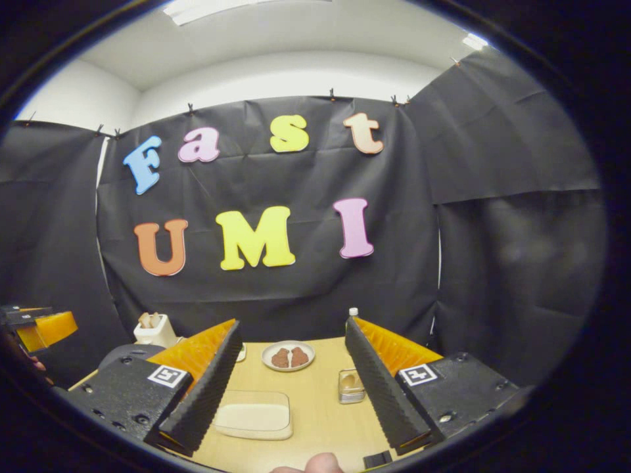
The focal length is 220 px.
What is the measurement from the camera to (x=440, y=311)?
92.4 centimetres

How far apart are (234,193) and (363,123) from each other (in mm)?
866

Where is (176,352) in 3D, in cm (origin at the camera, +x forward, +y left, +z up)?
(7.6, 7.0, -6.9)

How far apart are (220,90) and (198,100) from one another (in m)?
0.166

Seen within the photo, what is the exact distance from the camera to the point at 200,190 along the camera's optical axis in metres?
0.900

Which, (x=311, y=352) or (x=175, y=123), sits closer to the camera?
(x=311, y=352)

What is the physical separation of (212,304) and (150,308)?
14.11 inches

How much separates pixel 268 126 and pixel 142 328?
4.137ft

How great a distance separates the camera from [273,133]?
0.989 meters

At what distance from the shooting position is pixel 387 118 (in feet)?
3.553

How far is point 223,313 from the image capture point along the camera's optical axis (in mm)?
889

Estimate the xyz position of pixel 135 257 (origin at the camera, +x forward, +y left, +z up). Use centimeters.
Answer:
(76.0, 89.1, -11.8)

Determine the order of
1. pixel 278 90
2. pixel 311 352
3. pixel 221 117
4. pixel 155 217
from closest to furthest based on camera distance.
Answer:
pixel 311 352, pixel 155 217, pixel 221 117, pixel 278 90

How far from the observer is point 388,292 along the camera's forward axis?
3.222 feet

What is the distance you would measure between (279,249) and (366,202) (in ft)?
1.628

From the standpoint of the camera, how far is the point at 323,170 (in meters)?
1.012

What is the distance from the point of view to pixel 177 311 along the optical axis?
2.716 ft

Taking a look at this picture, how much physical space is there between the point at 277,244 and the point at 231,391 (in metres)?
0.731

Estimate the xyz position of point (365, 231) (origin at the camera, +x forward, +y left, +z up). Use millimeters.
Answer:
(1002, -244, 27)

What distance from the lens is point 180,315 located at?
2.724 ft

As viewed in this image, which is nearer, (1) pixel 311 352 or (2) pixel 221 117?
(1) pixel 311 352

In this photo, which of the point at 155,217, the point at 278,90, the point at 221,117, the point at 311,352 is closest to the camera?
the point at 311,352
